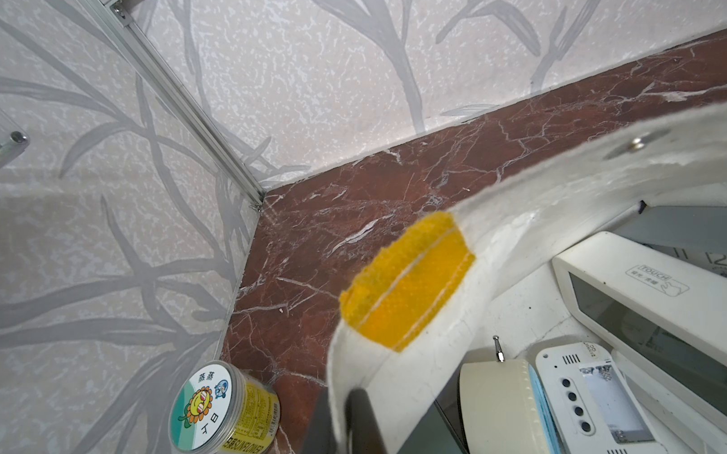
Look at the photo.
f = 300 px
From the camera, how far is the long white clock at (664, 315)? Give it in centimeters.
19.1

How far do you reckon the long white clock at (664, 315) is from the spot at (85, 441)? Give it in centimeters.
53.3

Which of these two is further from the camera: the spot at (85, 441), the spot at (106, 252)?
spot at (106, 252)

